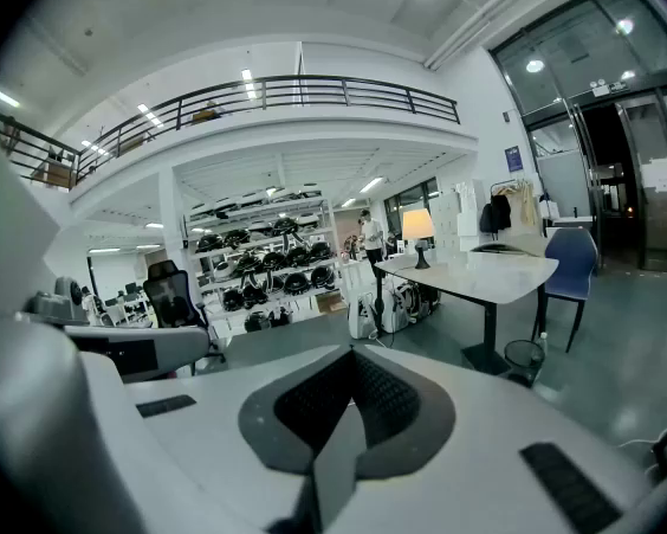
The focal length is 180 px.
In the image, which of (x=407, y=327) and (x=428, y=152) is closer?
(x=407, y=327)

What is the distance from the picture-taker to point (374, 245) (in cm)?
349.4

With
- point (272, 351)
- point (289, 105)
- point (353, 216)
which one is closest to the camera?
point (272, 351)

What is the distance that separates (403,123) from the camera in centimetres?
222.4

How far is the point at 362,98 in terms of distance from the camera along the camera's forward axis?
2.277 metres

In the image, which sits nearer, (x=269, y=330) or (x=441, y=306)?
(x=441, y=306)

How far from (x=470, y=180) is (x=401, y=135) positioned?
1.844 metres

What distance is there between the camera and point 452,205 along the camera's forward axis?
131.48 inches

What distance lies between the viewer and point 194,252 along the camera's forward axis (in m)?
2.110

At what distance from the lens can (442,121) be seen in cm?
228.1

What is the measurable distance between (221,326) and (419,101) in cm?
557.3

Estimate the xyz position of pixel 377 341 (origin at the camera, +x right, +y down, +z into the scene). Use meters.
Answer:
(0.405, 0.703, 1.582)

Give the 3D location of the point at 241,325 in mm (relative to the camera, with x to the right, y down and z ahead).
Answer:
(-1538, 967, 2809)

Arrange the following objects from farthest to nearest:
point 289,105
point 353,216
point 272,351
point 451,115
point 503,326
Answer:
point 353,216 > point 451,115 > point 289,105 > point 272,351 > point 503,326

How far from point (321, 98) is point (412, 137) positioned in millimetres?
1593

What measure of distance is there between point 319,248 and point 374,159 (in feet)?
8.126

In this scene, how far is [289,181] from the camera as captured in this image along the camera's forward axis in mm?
3958

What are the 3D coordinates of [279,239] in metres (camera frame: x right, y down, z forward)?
(-0.677, -0.337, 2.207)

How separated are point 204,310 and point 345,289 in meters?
1.768

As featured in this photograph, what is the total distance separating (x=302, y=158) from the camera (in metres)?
3.060

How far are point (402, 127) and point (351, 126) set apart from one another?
34.66 inches

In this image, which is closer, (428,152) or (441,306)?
(441,306)

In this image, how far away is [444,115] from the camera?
2.594 m
